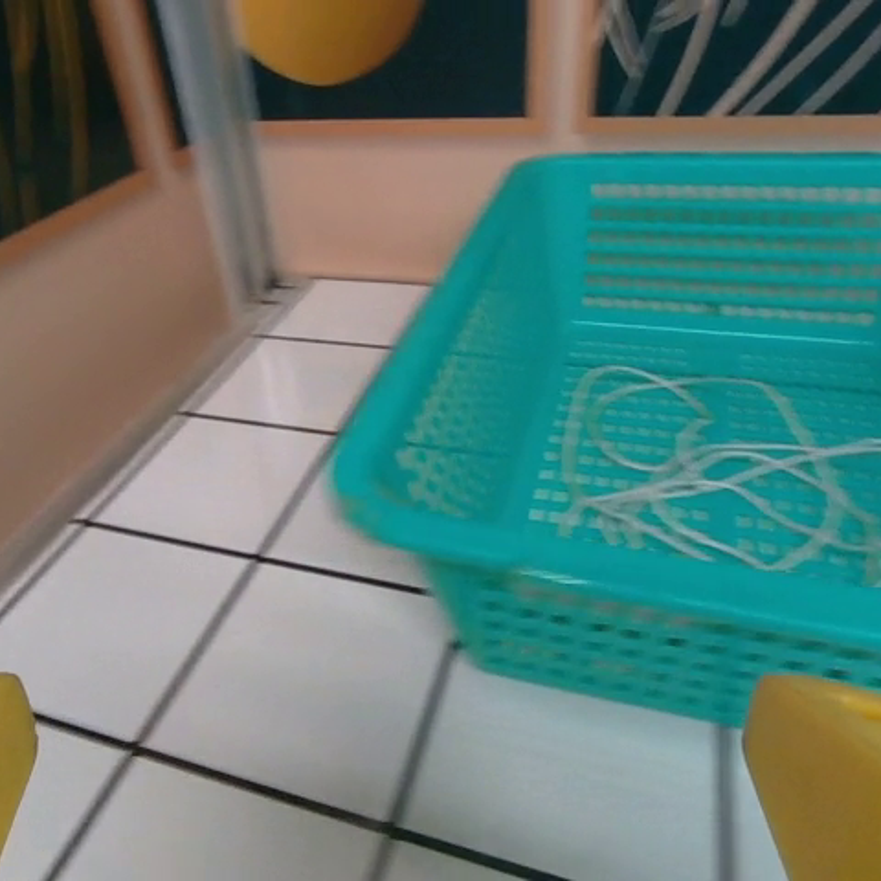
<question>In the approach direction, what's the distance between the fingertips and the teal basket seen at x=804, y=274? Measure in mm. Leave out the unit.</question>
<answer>358</answer>
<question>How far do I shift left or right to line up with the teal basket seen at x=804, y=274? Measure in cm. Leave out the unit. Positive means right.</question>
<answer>24.8</answer>
